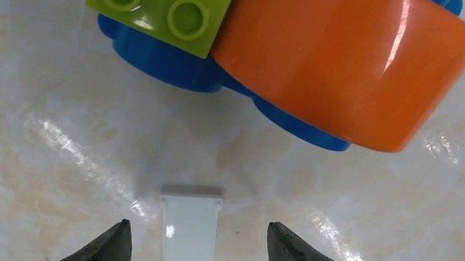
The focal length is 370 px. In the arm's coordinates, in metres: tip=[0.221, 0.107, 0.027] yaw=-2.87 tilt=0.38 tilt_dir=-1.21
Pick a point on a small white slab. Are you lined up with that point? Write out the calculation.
Small white slab: at (190, 243)
Going straight down, the gripper lands at: (200, 207)
Gap right in the picture ≈ -0.005 m
Gap up in the picture ≈ -0.020 m
Picture right, in the arm's axes = (cos(yaw), sin(yaw)) = (cos(-2.87), sin(-2.87)) = (-0.963, -0.268)
Picture up, in the arm's axes = (-sin(yaw), cos(yaw)) = (0.268, -0.963)
Move = gap right × picture right + gap up × picture up = -0.005 × (-0.963, -0.268) + (-0.020) × (0.268, -0.963) = (-0.001, 0.021) m
New position = tip + move = (0.221, 0.107) + (-0.001, 0.021) = (0.220, 0.128) m
Length of the move = √((-0.001)² + 0.021²) = 0.021 m
Lined up (within 0.02 m)? 0.021 ≥ 0.02, so no
